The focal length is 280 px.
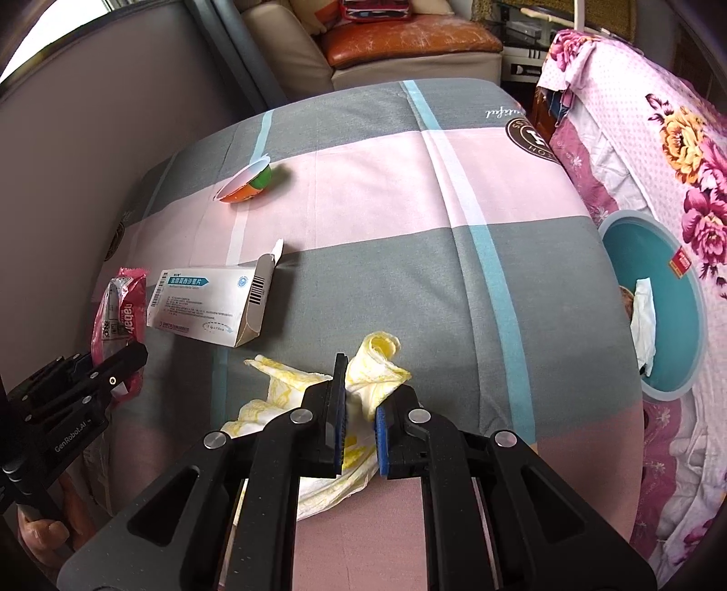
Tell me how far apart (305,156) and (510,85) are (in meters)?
1.329

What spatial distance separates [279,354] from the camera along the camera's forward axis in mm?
189

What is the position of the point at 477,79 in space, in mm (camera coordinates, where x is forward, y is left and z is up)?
(291, -172, 310)

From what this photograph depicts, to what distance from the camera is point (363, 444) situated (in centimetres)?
10.3

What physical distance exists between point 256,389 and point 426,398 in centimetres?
11.6

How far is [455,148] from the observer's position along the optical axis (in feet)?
0.771

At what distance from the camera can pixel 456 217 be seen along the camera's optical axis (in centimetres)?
20.2

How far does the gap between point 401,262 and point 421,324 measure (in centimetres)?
4.7

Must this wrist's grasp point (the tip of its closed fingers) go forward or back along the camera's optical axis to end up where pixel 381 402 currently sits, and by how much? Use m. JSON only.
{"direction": "back", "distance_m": 0.039}

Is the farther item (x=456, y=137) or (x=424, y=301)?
(x=456, y=137)

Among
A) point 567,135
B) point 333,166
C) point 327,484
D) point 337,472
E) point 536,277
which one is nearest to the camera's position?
point 337,472

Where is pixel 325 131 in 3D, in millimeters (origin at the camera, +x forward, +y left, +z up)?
(291, 40, 191)

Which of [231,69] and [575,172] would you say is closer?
[575,172]

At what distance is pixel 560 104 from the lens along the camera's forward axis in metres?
0.408

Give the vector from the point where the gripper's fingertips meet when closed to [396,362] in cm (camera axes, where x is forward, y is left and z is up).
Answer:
(4.0, -2.2, -0.7)

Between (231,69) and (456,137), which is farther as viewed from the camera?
(231,69)

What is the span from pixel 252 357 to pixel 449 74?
3.469ft

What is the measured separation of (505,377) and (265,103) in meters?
1.005

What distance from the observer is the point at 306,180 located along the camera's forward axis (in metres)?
0.257

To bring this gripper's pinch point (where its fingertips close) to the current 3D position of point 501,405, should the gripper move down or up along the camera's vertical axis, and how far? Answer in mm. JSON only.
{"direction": "down", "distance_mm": 32}

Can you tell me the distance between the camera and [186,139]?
578mm

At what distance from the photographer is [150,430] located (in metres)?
0.183

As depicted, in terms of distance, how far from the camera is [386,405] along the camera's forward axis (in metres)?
0.086

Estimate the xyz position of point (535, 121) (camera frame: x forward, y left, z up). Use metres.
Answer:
(0.629, -0.558, 0.544)

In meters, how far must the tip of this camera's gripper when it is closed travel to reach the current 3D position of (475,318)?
0.086

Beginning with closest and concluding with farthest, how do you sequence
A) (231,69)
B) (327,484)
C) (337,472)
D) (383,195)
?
(337,472), (327,484), (383,195), (231,69)
